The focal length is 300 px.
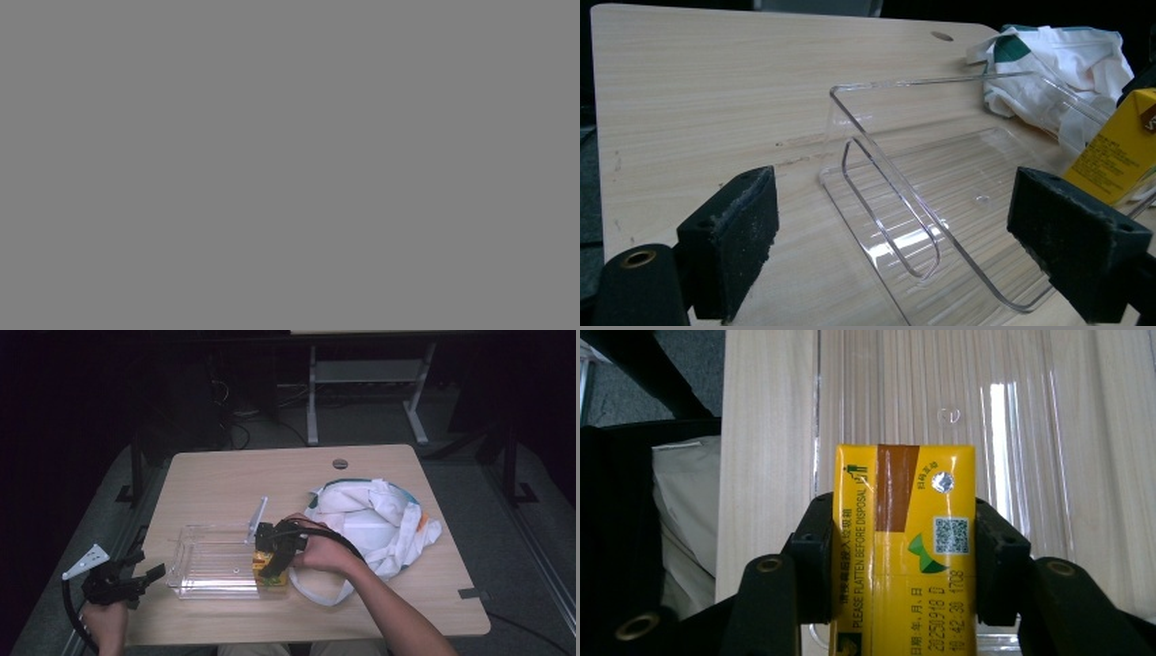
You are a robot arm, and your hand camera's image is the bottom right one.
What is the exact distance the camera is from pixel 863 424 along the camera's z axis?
0.212 metres

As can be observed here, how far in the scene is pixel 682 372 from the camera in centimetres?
90.2

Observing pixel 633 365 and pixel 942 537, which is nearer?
pixel 942 537

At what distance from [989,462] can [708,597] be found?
0.294m

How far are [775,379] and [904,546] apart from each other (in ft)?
0.631

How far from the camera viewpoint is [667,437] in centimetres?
39.6

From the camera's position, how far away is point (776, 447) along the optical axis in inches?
8.33

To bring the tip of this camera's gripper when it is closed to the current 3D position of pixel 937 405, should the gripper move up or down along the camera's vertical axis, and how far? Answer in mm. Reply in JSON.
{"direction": "up", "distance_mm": 70}

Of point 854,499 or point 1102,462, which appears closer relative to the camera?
point 854,499

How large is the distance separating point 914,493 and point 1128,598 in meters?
0.197

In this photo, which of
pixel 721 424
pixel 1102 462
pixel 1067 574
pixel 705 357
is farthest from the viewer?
pixel 705 357

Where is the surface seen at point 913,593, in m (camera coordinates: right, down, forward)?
(0.011, 0.025, 0.073)

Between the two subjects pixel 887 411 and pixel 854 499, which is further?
pixel 887 411

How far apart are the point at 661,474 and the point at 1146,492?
1.352 ft

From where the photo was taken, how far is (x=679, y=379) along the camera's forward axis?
1.280 feet

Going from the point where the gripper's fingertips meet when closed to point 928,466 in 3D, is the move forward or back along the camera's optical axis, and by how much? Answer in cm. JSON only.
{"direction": "back", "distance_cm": 3.4}

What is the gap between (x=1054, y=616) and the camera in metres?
0.054

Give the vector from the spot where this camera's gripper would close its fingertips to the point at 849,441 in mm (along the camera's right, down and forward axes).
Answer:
(-22, -44, 98)

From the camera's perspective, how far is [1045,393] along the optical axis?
0.690 feet

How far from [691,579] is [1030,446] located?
0.329 m

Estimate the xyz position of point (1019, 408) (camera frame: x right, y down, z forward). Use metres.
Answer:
(0.108, -0.060, 0.209)

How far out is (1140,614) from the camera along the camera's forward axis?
18.3 cm

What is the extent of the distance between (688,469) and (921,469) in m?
0.304

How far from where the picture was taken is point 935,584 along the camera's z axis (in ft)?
0.239

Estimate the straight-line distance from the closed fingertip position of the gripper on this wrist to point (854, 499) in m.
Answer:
0.035

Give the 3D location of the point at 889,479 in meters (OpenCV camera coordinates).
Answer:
(0.006, -0.003, 0.080)

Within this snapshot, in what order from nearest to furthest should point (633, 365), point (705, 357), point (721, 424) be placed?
point (633, 365)
point (721, 424)
point (705, 357)
